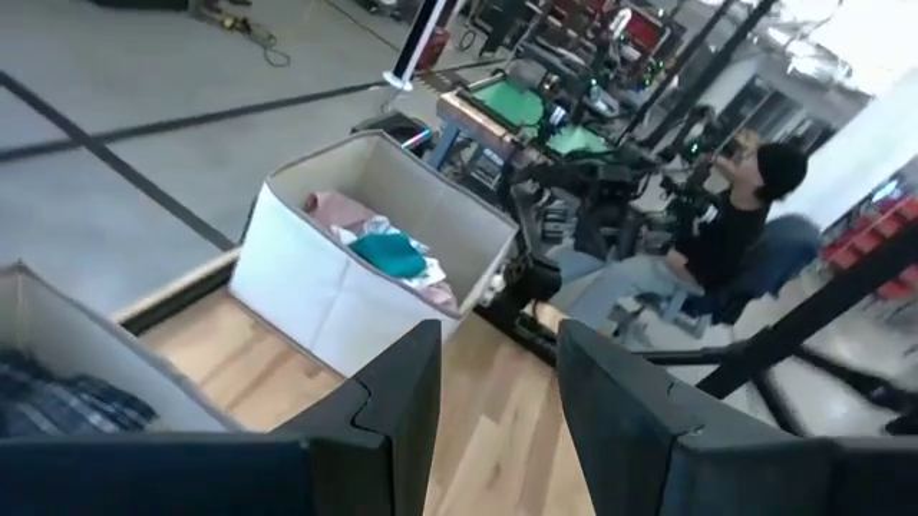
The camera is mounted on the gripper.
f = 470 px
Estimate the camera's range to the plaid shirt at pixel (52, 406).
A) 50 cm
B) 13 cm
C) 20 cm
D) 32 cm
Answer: D) 32 cm
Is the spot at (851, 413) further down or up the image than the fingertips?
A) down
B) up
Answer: A) down
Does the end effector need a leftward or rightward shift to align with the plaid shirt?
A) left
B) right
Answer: A) left
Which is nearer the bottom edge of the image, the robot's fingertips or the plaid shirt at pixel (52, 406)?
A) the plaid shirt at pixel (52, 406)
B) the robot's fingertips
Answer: A) the plaid shirt at pixel (52, 406)
